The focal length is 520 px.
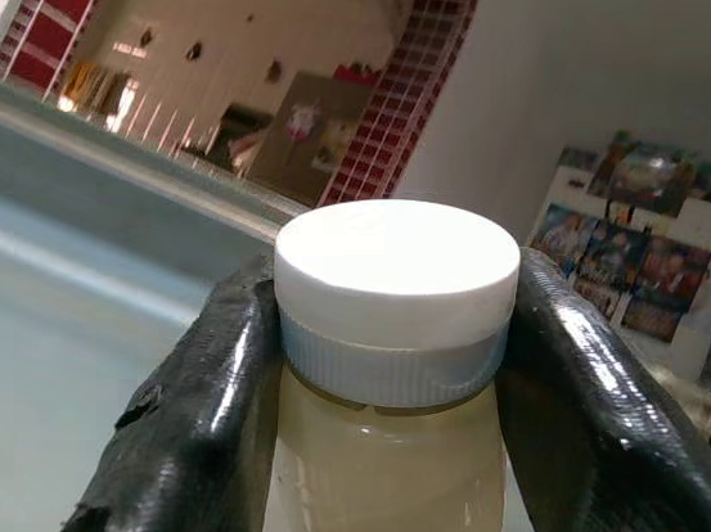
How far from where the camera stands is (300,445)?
8.2 cm

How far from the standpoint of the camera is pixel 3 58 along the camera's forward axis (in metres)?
0.601

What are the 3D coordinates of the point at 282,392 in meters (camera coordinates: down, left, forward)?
(0.019, 0.011, 0.080)

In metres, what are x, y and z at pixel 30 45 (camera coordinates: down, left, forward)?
(-0.267, 0.394, 0.613)

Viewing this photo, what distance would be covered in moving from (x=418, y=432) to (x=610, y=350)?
28mm

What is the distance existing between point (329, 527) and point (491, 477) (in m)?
0.028

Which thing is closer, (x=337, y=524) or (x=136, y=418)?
(x=136, y=418)

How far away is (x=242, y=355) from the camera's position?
65 mm

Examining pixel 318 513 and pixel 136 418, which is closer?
pixel 136 418

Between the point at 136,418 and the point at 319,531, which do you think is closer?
the point at 136,418

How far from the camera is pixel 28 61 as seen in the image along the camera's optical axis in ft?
2.031

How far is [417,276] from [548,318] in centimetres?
1.8

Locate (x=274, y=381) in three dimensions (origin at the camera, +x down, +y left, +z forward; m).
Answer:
(0.016, 0.012, 0.075)

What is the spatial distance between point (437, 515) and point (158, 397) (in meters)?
0.049

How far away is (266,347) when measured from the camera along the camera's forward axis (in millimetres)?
70

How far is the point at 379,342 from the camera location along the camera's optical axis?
67mm

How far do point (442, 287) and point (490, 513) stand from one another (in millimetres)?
46

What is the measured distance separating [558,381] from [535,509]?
0.022 meters

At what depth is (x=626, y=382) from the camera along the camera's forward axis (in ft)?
0.203

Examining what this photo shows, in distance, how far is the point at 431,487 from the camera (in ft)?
0.267

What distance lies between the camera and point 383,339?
6.7 centimetres
